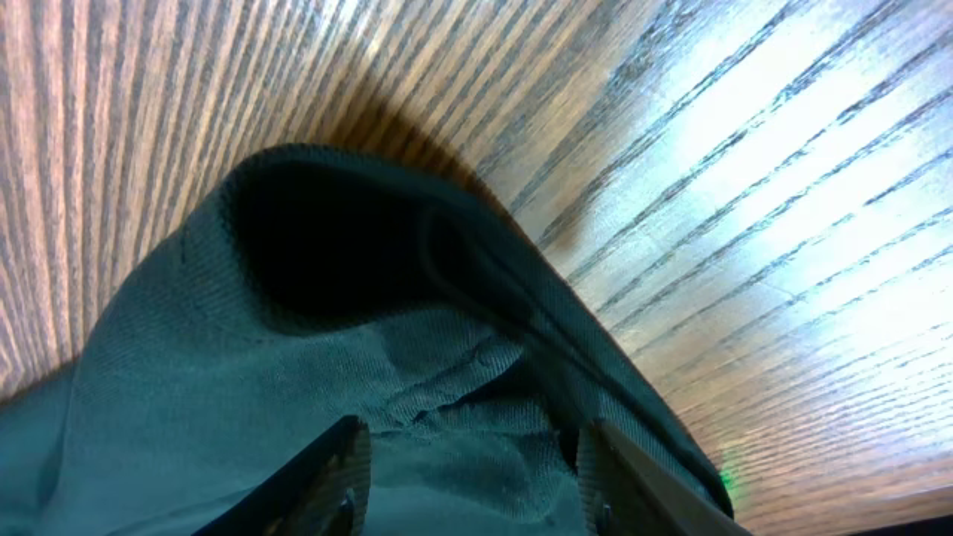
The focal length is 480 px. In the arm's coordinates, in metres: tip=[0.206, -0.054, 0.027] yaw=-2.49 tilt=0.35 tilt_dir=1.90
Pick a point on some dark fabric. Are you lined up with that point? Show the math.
Dark fabric: at (343, 295)
Going straight down, the gripper lands at: (484, 342)
Offset right in the picture ≈ -0.030 m
Offset up in the picture ≈ 0.014 m
Picture right, in the arm's axes = (cos(yaw), sin(yaw)) = (cos(-2.49), sin(-2.49)) = (-0.795, -0.606)
Picture up, in the arm's axes = (-sin(yaw), cos(yaw)) = (0.606, -0.795)
Move = offset right · picture right + offset up · picture up = -0.030 · (-0.795, -0.606) + 0.014 · (0.606, -0.795) = (0.032, 0.007) m
Target = tip + move = (0.206, -0.054) + (0.032, 0.007) = (0.238, -0.047) m
Distance to move = √(0.032² + 0.007²) = 0.033 m
Lined up (within 0.02 m)? 0.033 ≥ 0.02, so no
